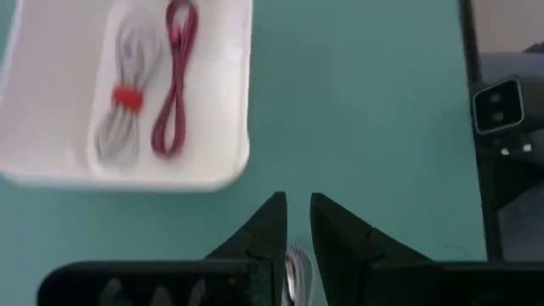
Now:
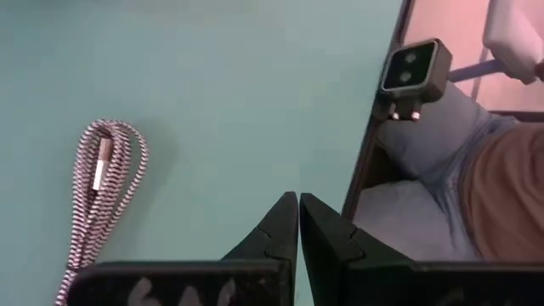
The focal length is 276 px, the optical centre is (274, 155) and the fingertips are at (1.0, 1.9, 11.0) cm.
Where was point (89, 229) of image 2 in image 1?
out of view
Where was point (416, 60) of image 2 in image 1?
[502, 99]
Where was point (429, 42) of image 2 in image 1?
[508, 80]
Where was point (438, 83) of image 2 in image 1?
[538, 114]
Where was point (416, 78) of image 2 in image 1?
[510, 116]
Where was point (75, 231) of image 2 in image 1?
out of view
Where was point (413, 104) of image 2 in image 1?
[519, 138]
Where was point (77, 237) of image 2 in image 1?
out of view
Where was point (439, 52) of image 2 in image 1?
[525, 87]
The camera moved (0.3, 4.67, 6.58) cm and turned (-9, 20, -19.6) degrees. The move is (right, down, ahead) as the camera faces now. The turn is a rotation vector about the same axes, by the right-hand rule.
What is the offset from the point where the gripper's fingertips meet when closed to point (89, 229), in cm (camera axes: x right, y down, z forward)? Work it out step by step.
In image 1: out of view, so can't triangulate
Depth ≈ 14.3 cm
Right of the camera = (x − centre x) × depth ÷ focal length = (89 − 274) × 14.3 ÷ 276 = -9.6 cm
Down from the camera = (y − centre y) × depth ÷ focal length = (229 − 155) × 14.3 ÷ 276 = 3.8 cm
From the fingertips = (right, down, depth) − fingertips = (-9.6, 3.8, 14.3) − (1.0, 1.9, 11.0) = (-10.6, 1.9, 3.3) cm
Would the fingertips close on that exact spot? no
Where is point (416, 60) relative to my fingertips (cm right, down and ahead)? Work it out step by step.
In image 1: (502, 99)
Lens distortion: small
Corrected for the turn = (502, 99) rotated by (9, -20, 19.6) degrees = (387, 121)
Parallax in y = 121 − 60 = 61 px
Pixels from centre = 121 − 155 = -34 px
Depth = (focal length × move down − pixels from centre × move ahead) ÷ parallax = (276 × 4.67 − (-34) × 6.58) ÷ 61 = (1288.92 − (-223.72)) ÷ 61 = 1512.64 ÷ 61 = 24.8 cm
Right of the camera ≈ 12.9 cm
Down from the camera ≈ -8.6 cm
From the fingertips = (right, down, depth) − fingertips = (12.9, -8.6, 24.8) − (1.0, 1.9, 11.0) = (11.9, -10.5, 13.8) cm
Would the fingertips close on that exact spot? no
